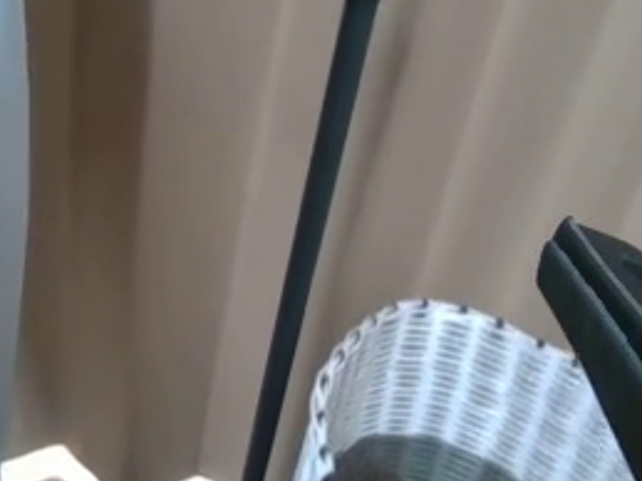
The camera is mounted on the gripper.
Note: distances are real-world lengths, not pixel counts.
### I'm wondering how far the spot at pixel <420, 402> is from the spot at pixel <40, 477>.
20.2 in.

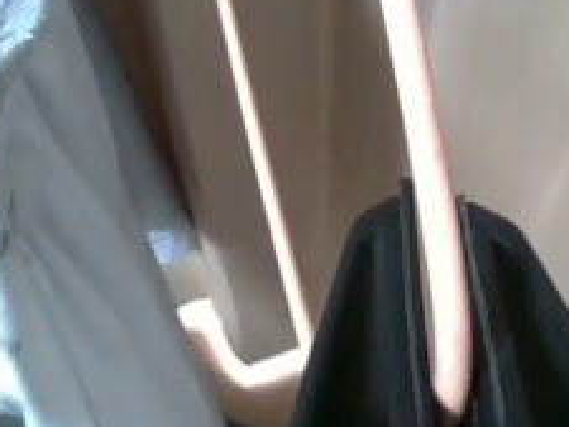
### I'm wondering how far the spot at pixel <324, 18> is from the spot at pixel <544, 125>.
6.8 in.

